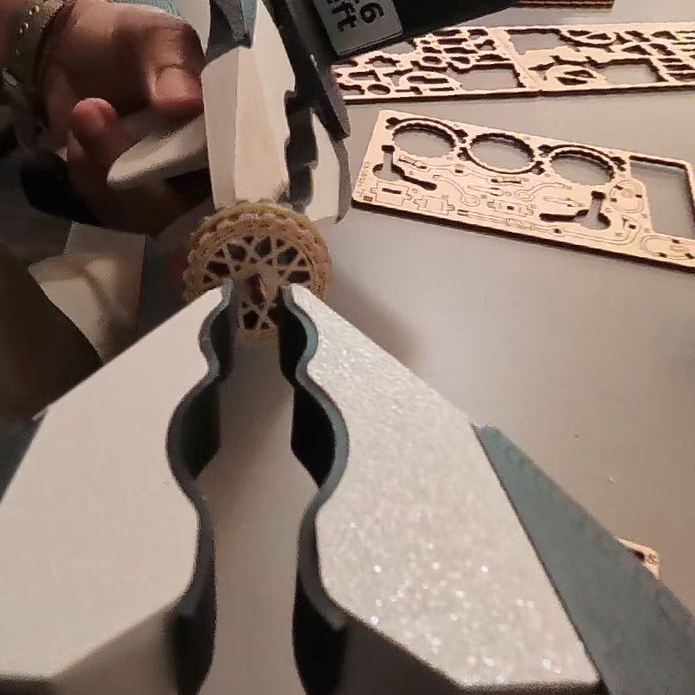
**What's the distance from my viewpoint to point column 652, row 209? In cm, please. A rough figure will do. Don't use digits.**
Thirty-seven centimetres.

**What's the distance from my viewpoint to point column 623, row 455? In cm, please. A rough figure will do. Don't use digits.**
Twenty-six centimetres.

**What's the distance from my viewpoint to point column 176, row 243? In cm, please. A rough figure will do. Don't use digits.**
Twenty-three centimetres.

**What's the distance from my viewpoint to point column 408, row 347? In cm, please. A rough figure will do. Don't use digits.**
Twenty-eight centimetres.

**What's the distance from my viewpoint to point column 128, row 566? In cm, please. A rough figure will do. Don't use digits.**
Seven centimetres.

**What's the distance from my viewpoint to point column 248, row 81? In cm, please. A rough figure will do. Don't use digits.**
Eighteen centimetres.

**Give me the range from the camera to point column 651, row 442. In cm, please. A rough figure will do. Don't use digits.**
Twenty-six centimetres.

